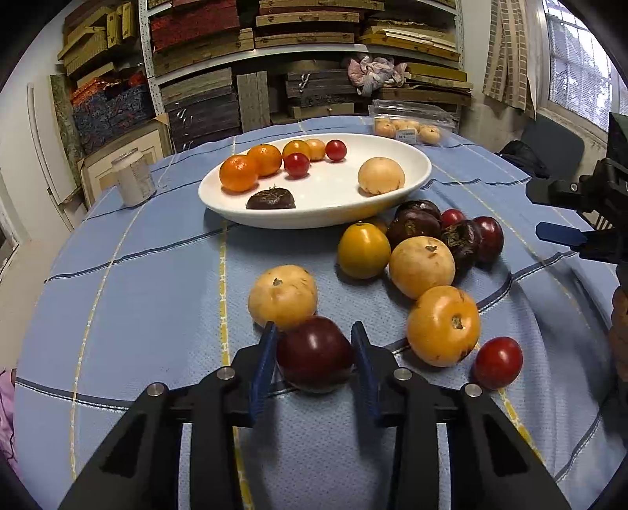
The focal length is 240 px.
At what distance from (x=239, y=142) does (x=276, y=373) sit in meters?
0.495

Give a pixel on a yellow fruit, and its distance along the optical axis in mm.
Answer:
(363, 250), 154 mm

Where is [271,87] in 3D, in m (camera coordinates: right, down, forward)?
(-0.255, -1.035, 1.095)

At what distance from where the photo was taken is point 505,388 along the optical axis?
0.336 ft

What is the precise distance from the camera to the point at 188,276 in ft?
0.620

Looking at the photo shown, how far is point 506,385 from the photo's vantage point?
0.094 metres

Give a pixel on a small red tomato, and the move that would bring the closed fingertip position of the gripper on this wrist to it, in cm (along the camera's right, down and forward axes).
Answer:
(497, 361), offset (10.0, 1.7, -3.4)

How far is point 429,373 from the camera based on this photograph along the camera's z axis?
0.397 ft

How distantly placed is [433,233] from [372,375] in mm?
122

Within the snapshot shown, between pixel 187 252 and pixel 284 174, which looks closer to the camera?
pixel 187 252

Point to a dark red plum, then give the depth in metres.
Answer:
(314, 355), 0.103 metres

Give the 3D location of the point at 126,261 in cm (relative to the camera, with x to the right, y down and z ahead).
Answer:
(-21.3, -0.6, 21.2)

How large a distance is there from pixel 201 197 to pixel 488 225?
25.5cm

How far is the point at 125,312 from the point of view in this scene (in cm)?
16.4

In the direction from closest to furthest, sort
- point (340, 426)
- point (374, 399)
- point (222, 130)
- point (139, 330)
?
point (374, 399) < point (340, 426) < point (139, 330) < point (222, 130)

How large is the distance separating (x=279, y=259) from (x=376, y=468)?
6.45 inches

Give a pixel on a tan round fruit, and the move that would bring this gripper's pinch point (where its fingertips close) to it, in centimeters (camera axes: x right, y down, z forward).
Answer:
[282,297], offset (-1.7, -1.9, -0.3)

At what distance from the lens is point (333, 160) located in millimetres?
309

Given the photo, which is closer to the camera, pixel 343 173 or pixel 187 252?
pixel 187 252

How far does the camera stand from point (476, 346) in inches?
5.04

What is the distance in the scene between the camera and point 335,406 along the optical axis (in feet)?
0.375

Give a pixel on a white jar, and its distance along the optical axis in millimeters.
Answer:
(133, 180), 284 millimeters

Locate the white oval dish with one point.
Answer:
(416, 173)
